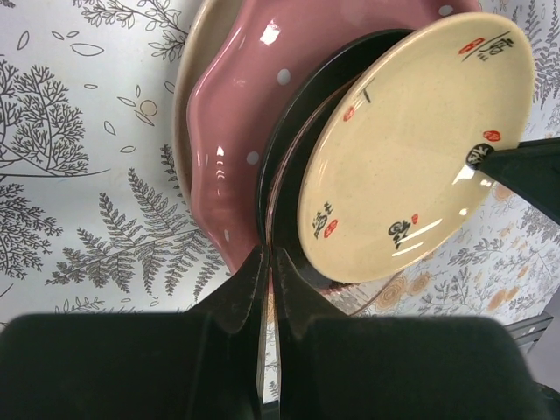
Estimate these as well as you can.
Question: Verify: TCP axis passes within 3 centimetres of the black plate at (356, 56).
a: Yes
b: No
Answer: b

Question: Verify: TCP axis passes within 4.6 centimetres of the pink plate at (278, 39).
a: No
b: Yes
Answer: a

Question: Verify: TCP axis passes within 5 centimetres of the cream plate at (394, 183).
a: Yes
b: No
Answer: b

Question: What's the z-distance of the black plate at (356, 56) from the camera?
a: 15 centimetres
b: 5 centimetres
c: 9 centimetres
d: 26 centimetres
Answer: a

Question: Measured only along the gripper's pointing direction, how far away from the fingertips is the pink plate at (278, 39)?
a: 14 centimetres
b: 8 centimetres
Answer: b

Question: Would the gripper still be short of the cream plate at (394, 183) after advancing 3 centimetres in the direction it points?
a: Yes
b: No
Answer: a

